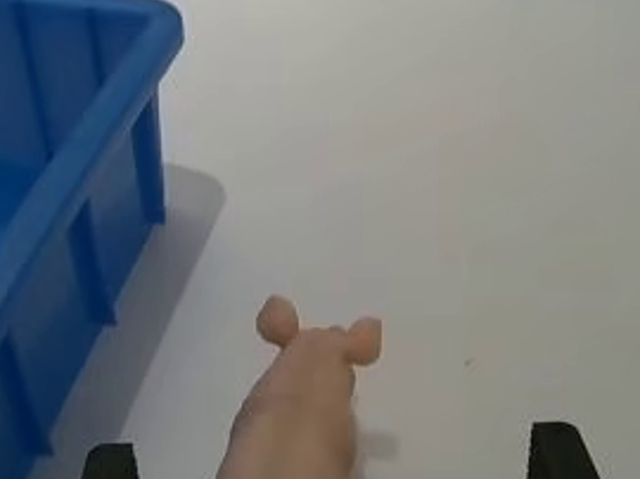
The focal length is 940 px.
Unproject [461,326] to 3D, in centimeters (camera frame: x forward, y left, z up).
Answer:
(28.4, -4.3, -2.6)

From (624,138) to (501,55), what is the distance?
6.7 cm

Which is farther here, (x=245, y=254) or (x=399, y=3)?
(x=399, y=3)

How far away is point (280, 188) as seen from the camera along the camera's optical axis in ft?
1.077

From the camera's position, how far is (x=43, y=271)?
22.4 cm

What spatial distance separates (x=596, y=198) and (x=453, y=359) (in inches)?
3.73

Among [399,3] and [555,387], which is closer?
[555,387]

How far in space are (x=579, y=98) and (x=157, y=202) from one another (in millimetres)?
178

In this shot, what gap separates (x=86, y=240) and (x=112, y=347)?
0.136 feet

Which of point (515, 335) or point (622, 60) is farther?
point (622, 60)

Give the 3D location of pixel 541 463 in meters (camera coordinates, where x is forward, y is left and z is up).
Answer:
(0.166, -0.039, -0.040)

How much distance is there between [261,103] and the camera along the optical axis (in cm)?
36.5

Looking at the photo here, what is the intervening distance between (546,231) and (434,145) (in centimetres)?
5.6

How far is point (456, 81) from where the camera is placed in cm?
37.9

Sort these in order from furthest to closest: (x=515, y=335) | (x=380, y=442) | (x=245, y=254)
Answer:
(x=245, y=254) → (x=515, y=335) → (x=380, y=442)

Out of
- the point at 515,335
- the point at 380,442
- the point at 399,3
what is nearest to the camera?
the point at 380,442

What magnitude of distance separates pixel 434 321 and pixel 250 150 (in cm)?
10.2

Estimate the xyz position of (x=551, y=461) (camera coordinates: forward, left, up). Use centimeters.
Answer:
(16.5, -4.1, -3.9)

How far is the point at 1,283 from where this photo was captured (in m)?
0.194

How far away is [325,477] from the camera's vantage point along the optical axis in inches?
7.60

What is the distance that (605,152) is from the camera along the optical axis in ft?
1.143

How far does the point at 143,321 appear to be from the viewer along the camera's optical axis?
0.281m

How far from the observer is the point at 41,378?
23.5cm
